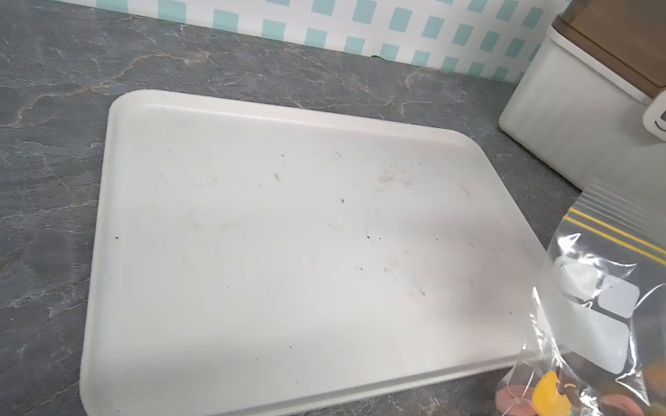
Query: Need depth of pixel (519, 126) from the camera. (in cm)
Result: 53.0 cm
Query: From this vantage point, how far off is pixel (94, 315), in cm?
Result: 23.2 cm
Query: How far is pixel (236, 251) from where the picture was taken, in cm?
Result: 29.2 cm
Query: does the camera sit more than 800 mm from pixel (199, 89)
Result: nope
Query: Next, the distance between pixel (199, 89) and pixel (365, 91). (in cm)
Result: 19.9 cm
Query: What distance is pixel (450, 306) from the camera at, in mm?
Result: 314 mm
